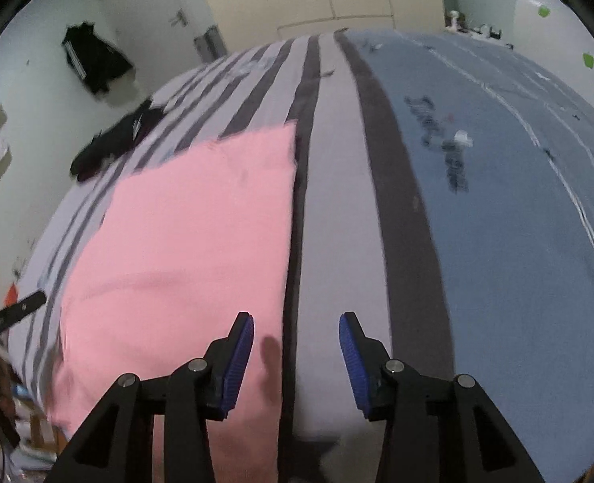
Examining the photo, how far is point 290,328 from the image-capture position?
15.6cm

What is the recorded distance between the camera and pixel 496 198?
17.0cm

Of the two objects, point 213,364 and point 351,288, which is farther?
point 351,288

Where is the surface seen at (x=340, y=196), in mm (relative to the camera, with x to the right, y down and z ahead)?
(37, -39, 209)

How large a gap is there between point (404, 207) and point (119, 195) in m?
0.354

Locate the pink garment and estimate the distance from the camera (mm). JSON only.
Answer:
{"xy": [183, 241], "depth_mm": 204}

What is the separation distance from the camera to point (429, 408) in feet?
0.189

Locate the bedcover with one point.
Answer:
(514, 217)

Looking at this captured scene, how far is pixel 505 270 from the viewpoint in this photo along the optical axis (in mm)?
136

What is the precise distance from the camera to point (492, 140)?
8.29 inches

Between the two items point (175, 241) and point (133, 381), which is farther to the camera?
point (175, 241)

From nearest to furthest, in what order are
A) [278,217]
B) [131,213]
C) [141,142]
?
[278,217] → [131,213] → [141,142]

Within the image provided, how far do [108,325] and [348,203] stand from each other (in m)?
0.240

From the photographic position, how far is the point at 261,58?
0.651 metres

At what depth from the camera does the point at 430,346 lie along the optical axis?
12.6cm

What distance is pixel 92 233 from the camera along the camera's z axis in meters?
0.303

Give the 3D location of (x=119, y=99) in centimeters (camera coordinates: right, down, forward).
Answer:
(-175.6, -145.8, 168.2)

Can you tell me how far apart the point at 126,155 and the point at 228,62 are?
0.602 m

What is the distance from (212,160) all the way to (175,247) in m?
0.113
